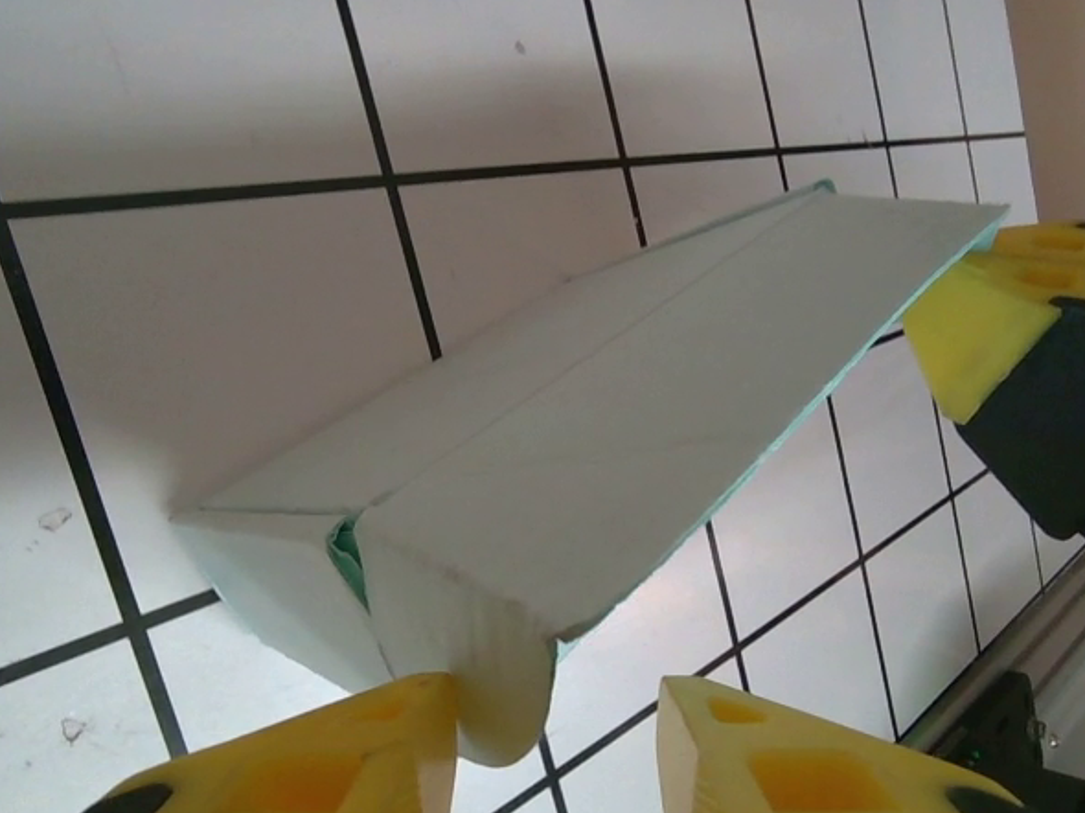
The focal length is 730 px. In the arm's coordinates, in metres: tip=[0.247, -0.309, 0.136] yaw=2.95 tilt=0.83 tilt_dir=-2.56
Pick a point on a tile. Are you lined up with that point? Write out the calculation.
Tile: at (54, 738)
Going straight down, the gripper lands at: (264, 603)
Gap right in the picture: about -0.046 m
Gap up in the picture: about -0.027 m
Picture right, in the arm's axes = (cos(yaw), sin(yaw)) = (cos(2.95), sin(2.95)) = (-0.982, 0.190)
Picture up, in the arm's axes = (-sin(yaw), cos(yaw)) = (-0.190, -0.982)
Move = gap right * picture right + gap up * picture up = -0.046 * (-0.982, 0.190) + (-0.027) * (-0.190, -0.982) = (0.050, 0.018) m
Target = tip + move = (0.247, -0.309) + (0.050, 0.018) = (0.297, -0.291) m
Length of the move = sqrt(0.050^2 + 0.018^2) = 0.053 m
Lined up (within 0.02 m)? 0.053 >= 0.02, so no
